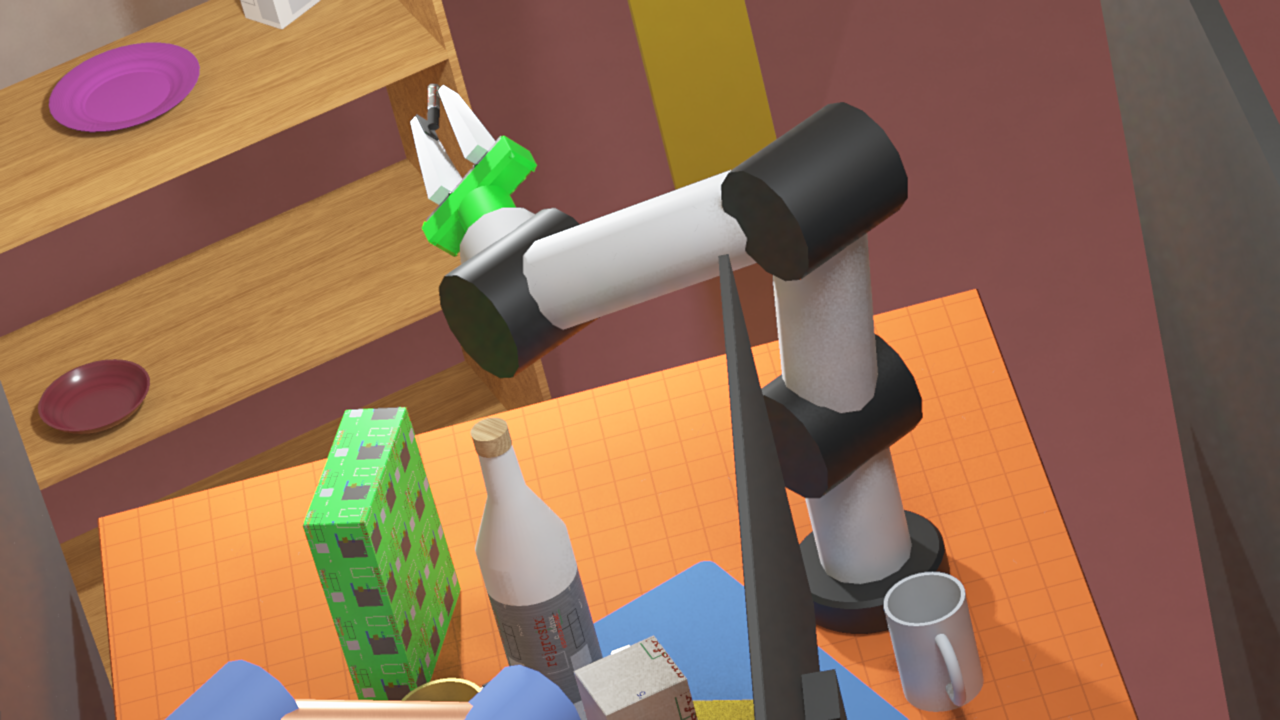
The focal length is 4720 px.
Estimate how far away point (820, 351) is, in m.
3.746
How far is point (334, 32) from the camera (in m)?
5.092
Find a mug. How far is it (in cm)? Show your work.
Pixel: (934, 641)
Edge pixels: (894, 651), (973, 633)
Size in the image = √((973 − 894)² + (651 − 633)²) = 81 px
Actual size ≈ 6.5 cm
Distance = focal length × actual size / size in the image = 4720 × 6.5 / 81 = 378.8 cm
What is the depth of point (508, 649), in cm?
382.7
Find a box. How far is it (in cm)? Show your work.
Pixel: (382, 554)
Edge pixels: (341, 422), (420, 685)
Size in the image = √((420 − 341)² + (685 − 422)²) = 275 px
Actual size ≈ 23.0 cm
Distance = focal length × actual size / size in the image = 4720 × 23.0 / 275 = 394.8 cm
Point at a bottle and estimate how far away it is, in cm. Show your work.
Pixel: (530, 570)
Edge pixels: (485, 583), (574, 558)
Size in the image = √((574 − 485)² + (583 − 558)²) = 92 px
Actual size ≈ 7.4 cm
Distance = focal length × actual size / size in the image = 4720 × 7.4 / 92 = 379.7 cm
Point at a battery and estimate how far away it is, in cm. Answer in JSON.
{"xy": [433, 107], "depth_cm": 409.3}
